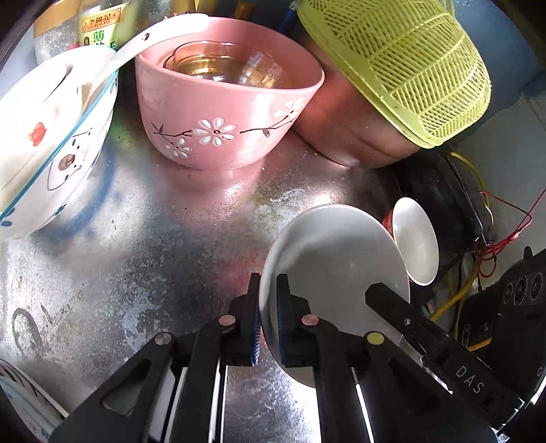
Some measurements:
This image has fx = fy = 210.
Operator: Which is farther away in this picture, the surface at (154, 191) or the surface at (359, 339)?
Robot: the surface at (154, 191)
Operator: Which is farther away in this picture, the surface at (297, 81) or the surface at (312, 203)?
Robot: the surface at (312, 203)
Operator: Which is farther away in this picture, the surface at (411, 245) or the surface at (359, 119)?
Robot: the surface at (411, 245)
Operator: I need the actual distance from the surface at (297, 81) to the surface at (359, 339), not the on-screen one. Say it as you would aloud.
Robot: nineteen centimetres
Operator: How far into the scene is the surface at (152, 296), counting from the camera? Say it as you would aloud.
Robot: fourteen centimetres
